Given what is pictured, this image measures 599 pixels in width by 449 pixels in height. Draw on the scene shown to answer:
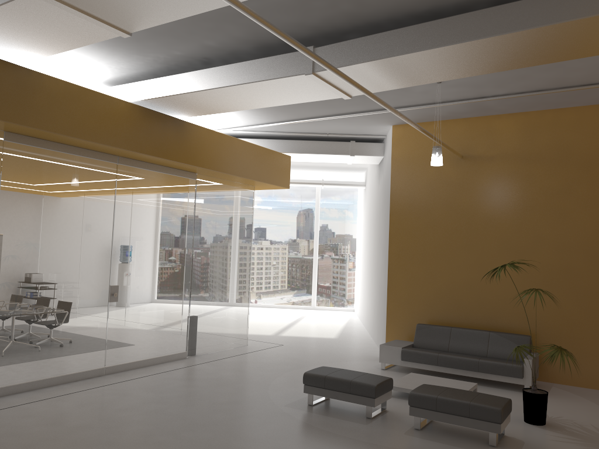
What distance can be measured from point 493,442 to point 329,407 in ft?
6.56

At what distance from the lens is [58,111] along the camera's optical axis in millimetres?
6501

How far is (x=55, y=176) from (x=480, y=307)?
7.09 metres

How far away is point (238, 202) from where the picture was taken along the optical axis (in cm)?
1035

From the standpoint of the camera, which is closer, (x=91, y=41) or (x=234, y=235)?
(x=91, y=41)

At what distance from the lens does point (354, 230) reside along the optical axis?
1812 cm

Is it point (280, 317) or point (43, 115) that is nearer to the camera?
point (43, 115)

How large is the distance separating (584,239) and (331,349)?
16.6 ft

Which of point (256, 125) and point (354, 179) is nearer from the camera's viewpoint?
point (256, 125)

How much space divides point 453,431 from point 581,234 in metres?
4.31

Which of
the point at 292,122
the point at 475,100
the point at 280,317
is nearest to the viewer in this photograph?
the point at 475,100

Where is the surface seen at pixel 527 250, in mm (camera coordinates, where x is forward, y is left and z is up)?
(8710, -3826, -437)

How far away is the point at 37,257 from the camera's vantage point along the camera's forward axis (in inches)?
268

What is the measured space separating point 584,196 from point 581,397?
3.10 metres

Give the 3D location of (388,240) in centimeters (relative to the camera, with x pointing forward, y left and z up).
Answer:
(1004, -173, -31)

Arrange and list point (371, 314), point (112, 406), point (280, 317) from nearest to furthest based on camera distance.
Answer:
point (112, 406)
point (371, 314)
point (280, 317)

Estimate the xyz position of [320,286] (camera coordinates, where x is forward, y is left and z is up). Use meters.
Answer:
(18.04, -0.72, -2.17)

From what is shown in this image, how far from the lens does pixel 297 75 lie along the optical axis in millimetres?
6131

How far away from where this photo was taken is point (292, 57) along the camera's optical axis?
6.18 m

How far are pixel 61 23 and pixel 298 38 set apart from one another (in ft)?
8.53

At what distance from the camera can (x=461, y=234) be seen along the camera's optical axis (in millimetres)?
9307

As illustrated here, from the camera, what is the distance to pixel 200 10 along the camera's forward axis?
4.77 m

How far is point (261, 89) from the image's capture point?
22.0 ft
